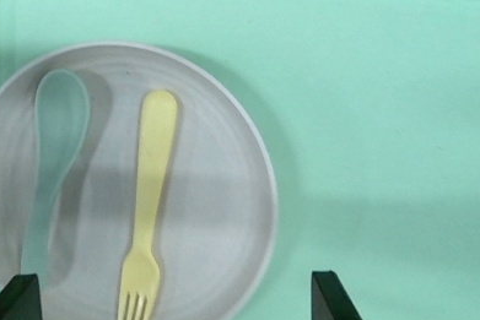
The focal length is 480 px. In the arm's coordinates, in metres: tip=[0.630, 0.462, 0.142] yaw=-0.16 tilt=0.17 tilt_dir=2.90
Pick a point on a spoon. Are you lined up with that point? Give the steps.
Spoon: at (61, 92)
Where the gripper would land: (227, 181)
Gap right in the image: about -0.099 m
Gap up in the image: about 0.058 m
Image right, in the arm's axes = (cos(yaw), sin(yaw)) = (cos(-0.16), sin(-0.16)) = (0.987, -0.159)
Image up, in the arm's axes = (-sin(yaw), cos(yaw)) = (0.159, 0.987)
Move = gap right * image right + gap up * image up = -0.099 * (0.987, -0.159) + 0.058 * (0.159, 0.987) = (-0.088, 0.073) m
New position = tip + move = (0.630, 0.462) + (-0.088, 0.073) = (0.542, 0.535) m
Length of the move = sqrt((-0.088)^2 + 0.073^2) = 0.114 m
Lined up (within 0.02 m)? 0.114 >= 0.02, so no
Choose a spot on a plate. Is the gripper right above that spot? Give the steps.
Plate: at (217, 215)
Where the gripper would land: (227, 181)
Gap right in the image: about -0.005 m
Gap up in the image: about -0.023 m
Image right, in the arm's axes = (cos(yaw), sin(yaw)) = (cos(-0.16), sin(-0.16)) = (0.987, -0.159)
Image up, in the arm's axes = (-sin(yaw), cos(yaw)) = (0.159, 0.987)
Move = gap right * image right + gap up * image up = -0.005 * (0.987, -0.159) + (-0.023) * (0.159, 0.987) = (-0.009, -0.022) m
New position = tip + move = (0.630, 0.462) + (-0.009, -0.022) = (0.621, 0.440) m
Length of the move = sqrt((-0.009)^2 + (-0.022)^2) = 0.024 m
Lined up (within 0.02 m)? 0.024 >= 0.02, so no
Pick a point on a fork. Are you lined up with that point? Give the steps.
Fork: at (140, 274)
Where the gripper would land: (227, 181)
Gap right in the image: about -0.057 m
Gap up in the image: about -0.063 m
Image right, in the arm's axes = (cos(yaw), sin(yaw)) = (cos(-0.16), sin(-0.16)) = (0.987, -0.159)
Image up, in the arm's axes = (-sin(yaw), cos(yaw)) = (0.159, 0.987)
Move = gap right * image right + gap up * image up = -0.057 * (0.987, -0.159) + (-0.063) * (0.159, 0.987) = (-0.066, -0.053) m
New position = tip + move = (0.630, 0.462) + (-0.066, -0.053) = (0.564, 0.409) m
Length of the move = sqrt((-0.066)^2 + (-0.053)^2) = 0.085 m
Lined up (within 0.02 m)? 0.085 >= 0.02, so no
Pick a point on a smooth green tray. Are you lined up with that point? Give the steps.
Smooth green tray: at (421, 108)
Where the gripper would land: (227, 181)
Gap right in the image: about 0.116 m
Gap up in the image: about 0.046 m
Image right, in the arm's axes = (cos(yaw), sin(yaw)) = (cos(-0.16), sin(-0.16)) = (0.987, -0.159)
Image up, in the arm's axes = (-sin(yaw), cos(yaw)) = (0.159, 0.987)
Move = gap right * image right + gap up * image up = 0.116 * (0.987, -0.159) + 0.046 * (0.159, 0.987) = (0.122, 0.027) m
New position = tip + move = (0.630, 0.462) + (0.122, 0.027) = (0.752, 0.489) m
Length of the move = sqrt(0.122^2 + 0.027^2) = 0.125 m
Lined up (within 0.02 m)? 0.125 >= 0.02, so no
